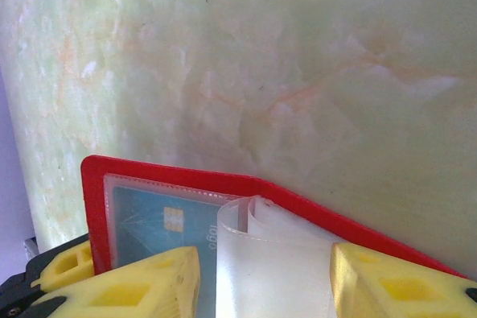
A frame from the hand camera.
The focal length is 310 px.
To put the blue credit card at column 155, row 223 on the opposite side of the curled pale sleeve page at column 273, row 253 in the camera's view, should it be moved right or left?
right
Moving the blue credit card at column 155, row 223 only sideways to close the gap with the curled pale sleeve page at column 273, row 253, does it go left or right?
right
